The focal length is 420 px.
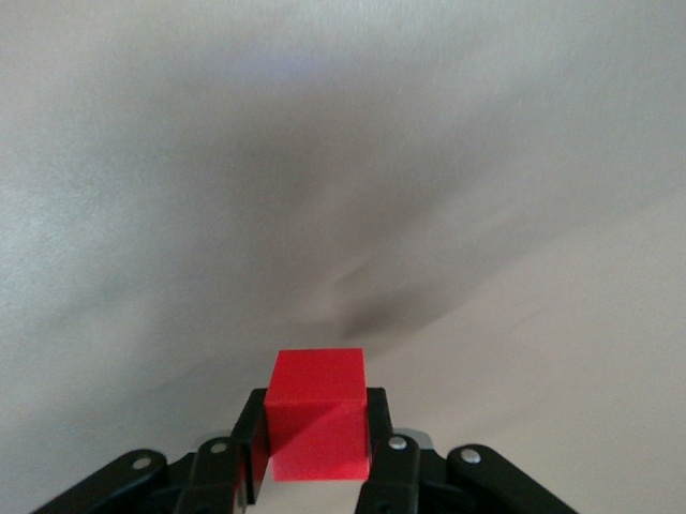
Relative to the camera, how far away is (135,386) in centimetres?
21.8

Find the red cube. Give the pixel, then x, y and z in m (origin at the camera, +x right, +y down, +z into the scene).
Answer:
(316, 412), at (-0.010, 0.052, 0.140)

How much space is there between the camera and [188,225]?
7.08 inches

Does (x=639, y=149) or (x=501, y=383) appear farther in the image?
(x=501, y=383)

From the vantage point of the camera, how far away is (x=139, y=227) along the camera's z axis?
179 mm

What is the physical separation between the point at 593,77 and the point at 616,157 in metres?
0.04

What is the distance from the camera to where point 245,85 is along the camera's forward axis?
0.511ft

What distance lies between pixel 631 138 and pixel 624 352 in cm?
12.2

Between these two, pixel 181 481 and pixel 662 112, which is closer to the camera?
pixel 181 481

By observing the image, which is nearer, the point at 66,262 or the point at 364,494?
the point at 364,494

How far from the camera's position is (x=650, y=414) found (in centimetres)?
25.2

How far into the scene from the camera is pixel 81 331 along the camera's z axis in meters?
0.20

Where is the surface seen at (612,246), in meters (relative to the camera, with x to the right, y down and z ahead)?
(0.128, -0.006, 0.198)

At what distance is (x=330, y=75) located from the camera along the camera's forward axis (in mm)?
156

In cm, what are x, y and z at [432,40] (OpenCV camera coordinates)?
(3.2, -8.1, 15.3)

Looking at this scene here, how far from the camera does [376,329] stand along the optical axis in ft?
0.69

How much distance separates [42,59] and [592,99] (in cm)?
21.0

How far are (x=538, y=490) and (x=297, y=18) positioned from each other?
6.34 inches
